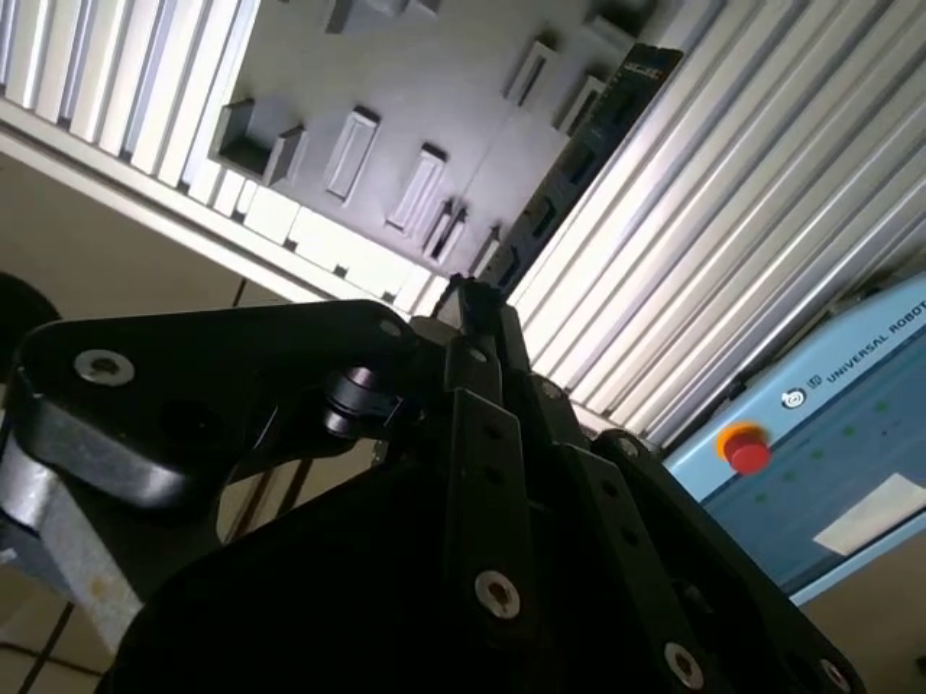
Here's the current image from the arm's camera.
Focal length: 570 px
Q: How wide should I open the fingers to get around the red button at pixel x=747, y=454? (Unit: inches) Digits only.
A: 1.1
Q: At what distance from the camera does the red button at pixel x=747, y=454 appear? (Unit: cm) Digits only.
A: 40.5
